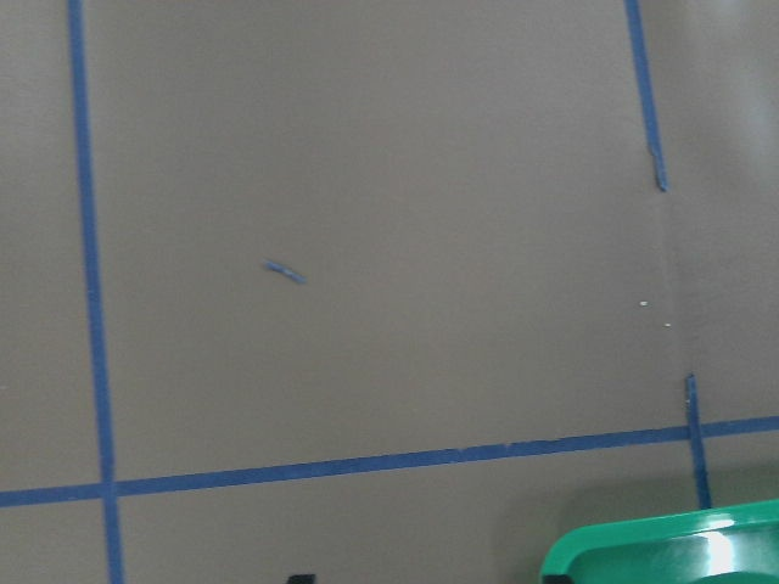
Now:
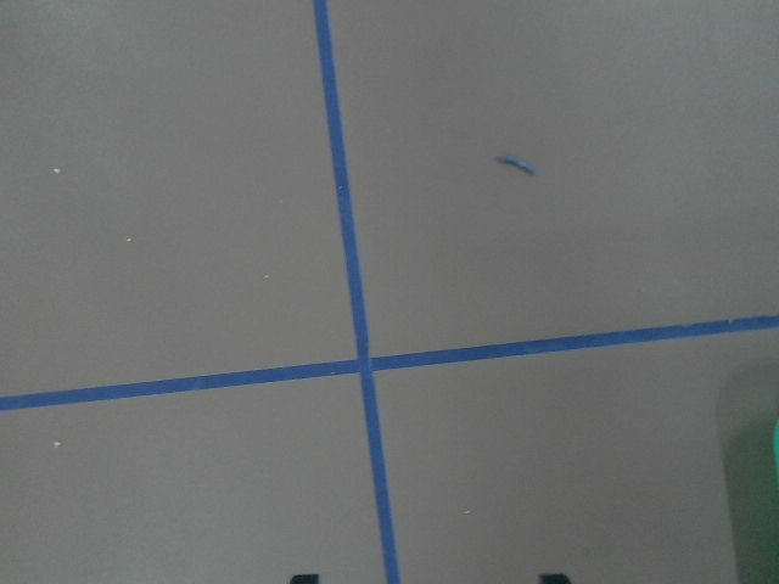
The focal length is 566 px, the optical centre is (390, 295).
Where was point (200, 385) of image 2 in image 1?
out of view
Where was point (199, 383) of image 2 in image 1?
out of view
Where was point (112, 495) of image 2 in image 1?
out of view
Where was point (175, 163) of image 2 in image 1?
out of view
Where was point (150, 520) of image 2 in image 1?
out of view
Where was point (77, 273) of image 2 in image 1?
out of view
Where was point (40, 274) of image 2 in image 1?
out of view
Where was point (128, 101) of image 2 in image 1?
out of view
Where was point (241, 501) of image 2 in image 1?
out of view
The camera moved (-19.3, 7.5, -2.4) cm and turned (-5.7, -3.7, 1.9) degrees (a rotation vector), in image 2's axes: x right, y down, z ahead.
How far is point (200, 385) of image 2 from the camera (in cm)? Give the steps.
Match in image 1: out of view, so can't triangulate
Estimated depth ≈ 39.8 cm
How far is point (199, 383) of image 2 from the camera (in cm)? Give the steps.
Match in image 1: out of view, so can't triangulate
Estimated depth ≈ 39.8 cm
